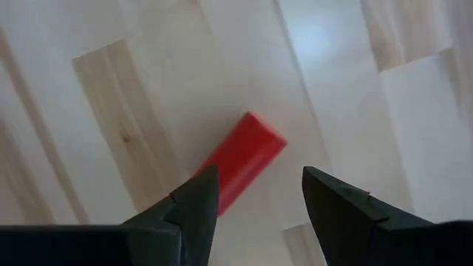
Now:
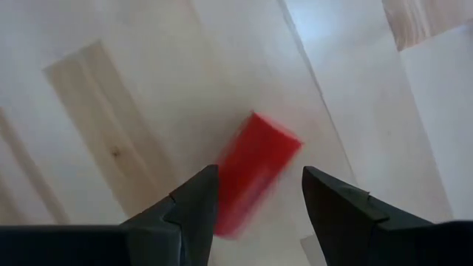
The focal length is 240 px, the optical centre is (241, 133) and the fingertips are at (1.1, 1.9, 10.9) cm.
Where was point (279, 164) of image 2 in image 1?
[265, 157]
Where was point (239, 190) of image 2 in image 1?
[231, 178]
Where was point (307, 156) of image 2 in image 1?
[290, 154]
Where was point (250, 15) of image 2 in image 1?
[254, 28]
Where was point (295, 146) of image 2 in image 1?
[281, 145]
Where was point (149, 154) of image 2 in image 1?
[156, 143]
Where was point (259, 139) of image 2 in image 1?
[251, 137]
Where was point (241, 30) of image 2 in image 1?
[245, 40]
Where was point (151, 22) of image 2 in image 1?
[169, 26]
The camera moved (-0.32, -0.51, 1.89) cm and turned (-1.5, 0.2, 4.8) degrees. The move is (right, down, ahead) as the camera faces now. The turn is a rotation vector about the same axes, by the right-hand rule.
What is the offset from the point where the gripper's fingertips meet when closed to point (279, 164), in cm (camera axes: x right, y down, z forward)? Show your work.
Same point in image 1: (265, 157)
Lens distortion: small, but there's too little parallax to triangulate reliably
Depth ~ 11.3 cm
Right of the camera = (x - centre x) * depth / focal length = (279 - 241) * 11.3 / 240 = 1.8 cm
Down from the camera = (y - centre y) * depth / focal length = (164 - 133) * 11.3 / 240 = 1.5 cm
Offset = (right, down, depth) - fingertips = (1.8, 1.5, 11.3) - (1.1, 1.9, 10.9) = (0.7, -0.4, 0.4) cm
Between the fingers? maybe
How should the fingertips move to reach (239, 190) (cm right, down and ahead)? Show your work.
Same point in image 1: (231, 178)
Lens distortion: small
Corrected for the turn = (231, 178) rotated by (1.5, -0.2, -4.8) degrees = (234, 172)
Disparity in y = 172 - 190 = -18 px
Pixels from centre = 172 - 133 = 39 px
Depth = (focal length * move down - pixels from centre * move ahead) / disparity = (240 * (-0.51) - 39 * 1.89) / (-18) = (-122.4 - 73.71) / (-18) = -196.11 / (-18) = 10.9 cm
Right of the camera = (x - centre x) * depth / focal length = (239 - 241) * 10.9 / 240 = -0.1 cm
Down from the camera = (y - centre y) * depth / focal length = (190 - 133) * 10.9 / 240 = 2.6 cm
Offset = (right, down, depth) - fingertips = (-0.1, 2.6, 10.9) - (1.1, 1.9, 10.9) = (-1.2, 0.7, 0.0) cm
Between the fingers? yes
